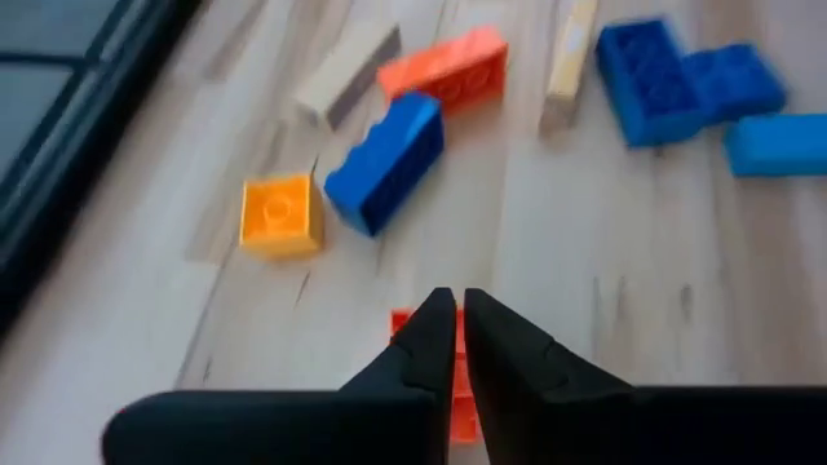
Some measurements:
Centering the tool tip on the small red cube-like plastic block at (x=467, y=428) calls for a sideways translation of 9mm right.
Measured along the approach axis, the fingertips are short of the small red cube-like plastic block at (x=467, y=428) by 26mm.
Depth-wise, along the approach, the orange brick at (x=455, y=71) lies in front of the fingers by 125mm.
Per the wrist feed, pointing the jaws at the orange brick at (x=455, y=71) needs a move up.
The vertical component of the small red cube-like plastic block at (x=467, y=428)'s offset from the gripper axis, in the wrist image, is 66mm down.
